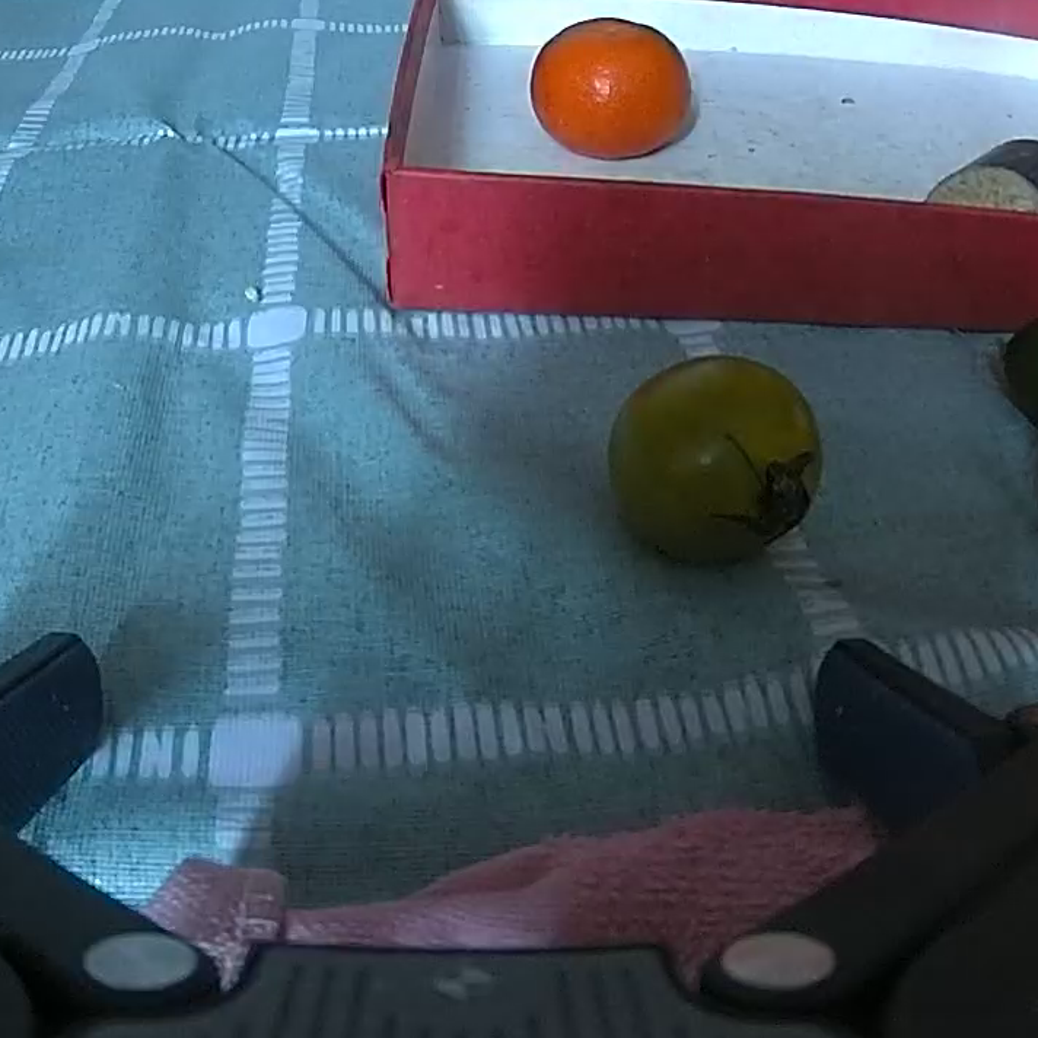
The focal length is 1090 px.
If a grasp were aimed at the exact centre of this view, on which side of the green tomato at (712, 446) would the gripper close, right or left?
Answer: left
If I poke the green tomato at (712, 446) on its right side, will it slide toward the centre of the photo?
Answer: yes
